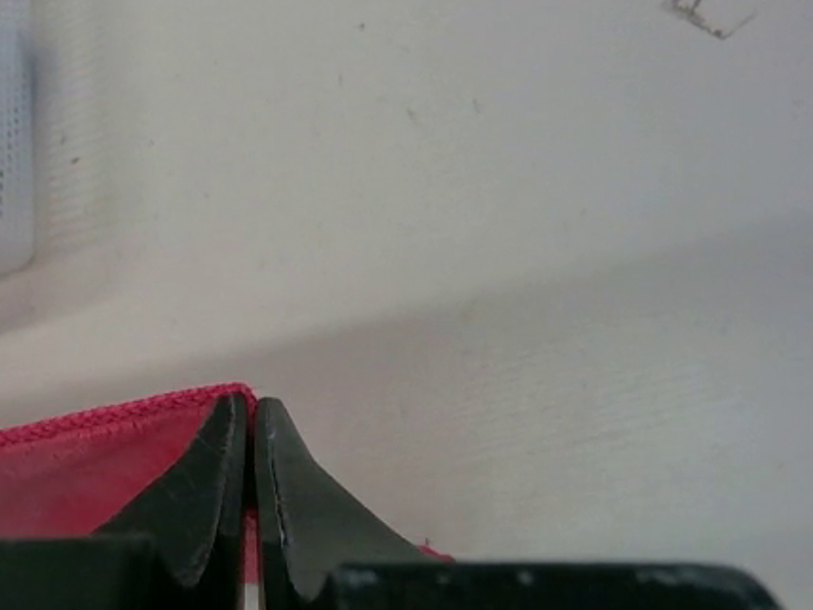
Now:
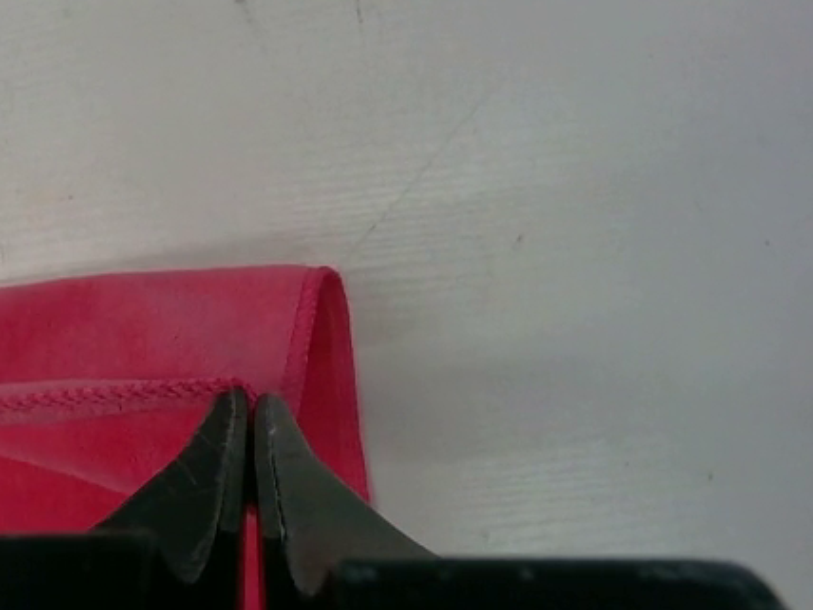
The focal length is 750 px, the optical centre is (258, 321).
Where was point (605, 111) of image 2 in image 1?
[624, 137]
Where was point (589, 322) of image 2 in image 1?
[632, 251]
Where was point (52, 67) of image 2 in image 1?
[307, 161]
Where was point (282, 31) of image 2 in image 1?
[434, 124]
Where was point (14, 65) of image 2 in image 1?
[286, 163]
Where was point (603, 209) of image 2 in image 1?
[631, 189]
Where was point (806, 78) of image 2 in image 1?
[740, 103]
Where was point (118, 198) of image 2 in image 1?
[347, 223]
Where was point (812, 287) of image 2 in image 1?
[767, 213]
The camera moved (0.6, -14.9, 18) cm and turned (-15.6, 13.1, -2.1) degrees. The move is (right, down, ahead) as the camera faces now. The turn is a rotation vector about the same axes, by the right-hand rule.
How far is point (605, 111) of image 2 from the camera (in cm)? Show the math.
Same point in image 1: (624, 137)
Lens distortion: small
Corrected for the turn = (624, 137) rotated by (15.6, -13.1, 2.1) degrees = (466, -63)
Shift in y = -63 − 111 = -174 px
Pixels from centre = -63 − 321 = -384 px
Depth = (focal length × move down − pixels from centre × move ahead) ÷ shift = (750 × (-14.9) − (-384) × 18) ÷ (-174) = (-11175 − (-6912)) ÷ (-174) = -4263 ÷ (-174) = 24.5 cm
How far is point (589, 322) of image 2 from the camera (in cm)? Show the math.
Same point in image 1: (632, 251)
Lens distortion: small
Corrected for the turn = (632, 251) rotated by (15.6, -13.1, 2.1) degrees = (457, 60)
Shift in y = 60 − 322 = -262 px
Pixels from centre = 60 − 321 = -261 px
Depth = (focal length × move down − pixels from centre × move ahead) ÷ shift = (750 × (-14.9) − (-261) × 18) ÷ (-262) = (-11175 − (-4698)) ÷ (-262) = -6477 ÷ (-262) = 24.7 cm
